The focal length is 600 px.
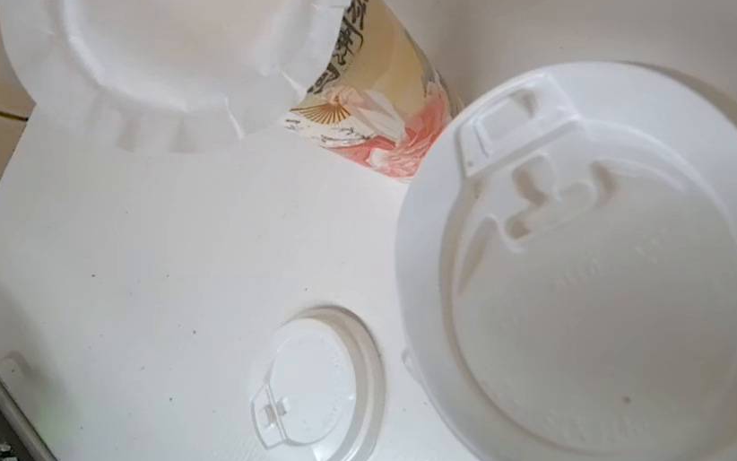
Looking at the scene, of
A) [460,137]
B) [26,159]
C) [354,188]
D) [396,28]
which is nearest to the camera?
[460,137]

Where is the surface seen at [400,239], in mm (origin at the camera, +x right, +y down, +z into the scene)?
(8, 1, 145)

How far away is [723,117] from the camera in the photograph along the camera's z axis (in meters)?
0.111

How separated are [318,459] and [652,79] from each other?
281 millimetres

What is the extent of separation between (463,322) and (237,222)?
31.8 cm

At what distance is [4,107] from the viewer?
68.9 centimetres

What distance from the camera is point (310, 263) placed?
389mm

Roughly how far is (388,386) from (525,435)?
223 mm

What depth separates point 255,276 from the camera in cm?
41.1

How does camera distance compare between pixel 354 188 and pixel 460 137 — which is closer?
pixel 460 137

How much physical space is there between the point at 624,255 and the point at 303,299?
28.2 cm

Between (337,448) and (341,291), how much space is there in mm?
83

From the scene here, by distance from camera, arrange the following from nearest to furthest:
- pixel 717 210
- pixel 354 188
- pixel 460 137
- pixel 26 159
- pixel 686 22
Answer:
pixel 717 210
pixel 460 137
pixel 686 22
pixel 354 188
pixel 26 159

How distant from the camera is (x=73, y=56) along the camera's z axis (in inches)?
8.24

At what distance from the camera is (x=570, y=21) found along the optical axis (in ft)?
1.078

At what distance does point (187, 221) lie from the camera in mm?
459

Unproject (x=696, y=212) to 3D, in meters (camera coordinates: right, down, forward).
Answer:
(0.063, -0.004, 0.115)

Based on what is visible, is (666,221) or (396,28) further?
(396,28)

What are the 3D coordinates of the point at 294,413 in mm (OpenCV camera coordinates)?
(-42, 96, 358)

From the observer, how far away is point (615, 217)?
0.407 ft

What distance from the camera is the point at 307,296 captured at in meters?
0.384

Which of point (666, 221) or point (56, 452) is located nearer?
point (666, 221)

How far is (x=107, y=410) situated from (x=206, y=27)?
0.341 m
